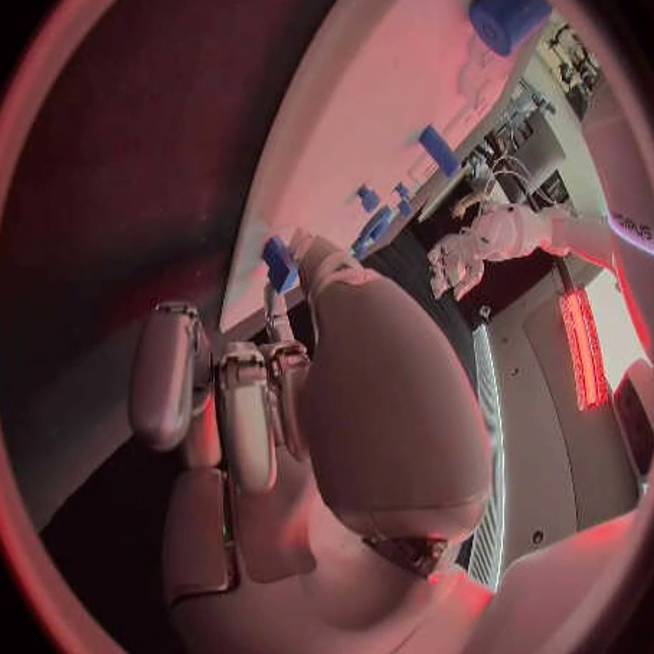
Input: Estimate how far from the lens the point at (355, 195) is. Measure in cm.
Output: 12.7 cm.
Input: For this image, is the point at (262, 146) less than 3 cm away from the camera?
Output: No.
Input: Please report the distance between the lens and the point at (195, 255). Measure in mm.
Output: 85 mm.
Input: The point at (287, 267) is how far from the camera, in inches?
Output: 4.6 in.
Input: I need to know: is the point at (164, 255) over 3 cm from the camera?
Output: Yes.
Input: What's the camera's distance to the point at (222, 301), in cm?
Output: 14.0 cm.
